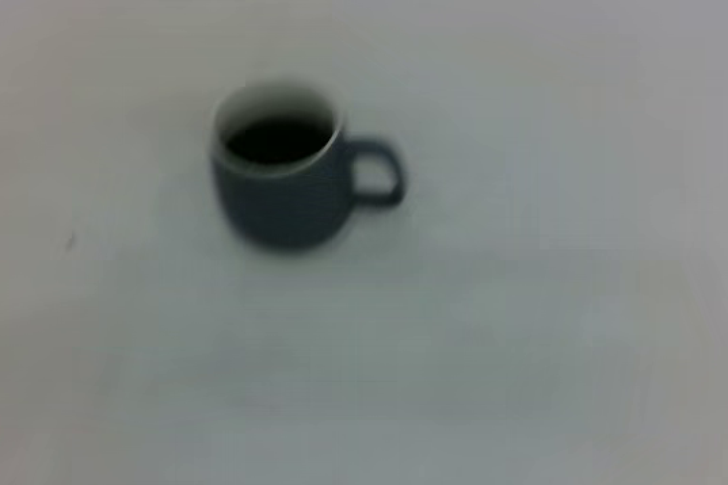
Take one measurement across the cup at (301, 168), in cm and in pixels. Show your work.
True span ≈ 10.8 cm
Edges: (260, 87), (335, 232)
Span in pixels = √((335 - 260)² + (232 - 87)²) = 163 px
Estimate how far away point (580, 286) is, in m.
0.555
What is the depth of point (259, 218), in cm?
53.3
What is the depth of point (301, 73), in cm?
66.0
